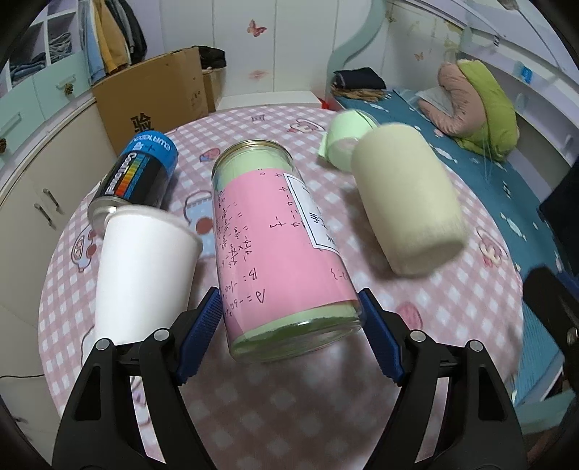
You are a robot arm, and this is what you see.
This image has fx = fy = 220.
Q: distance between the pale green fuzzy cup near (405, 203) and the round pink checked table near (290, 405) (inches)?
~5.6 in
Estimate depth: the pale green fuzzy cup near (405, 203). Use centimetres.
~12.2 cm
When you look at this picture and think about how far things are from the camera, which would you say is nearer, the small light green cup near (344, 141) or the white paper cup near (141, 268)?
the white paper cup
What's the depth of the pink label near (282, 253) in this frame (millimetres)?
~91 mm
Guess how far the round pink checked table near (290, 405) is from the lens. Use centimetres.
~10.2 cm
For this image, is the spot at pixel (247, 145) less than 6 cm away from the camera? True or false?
false
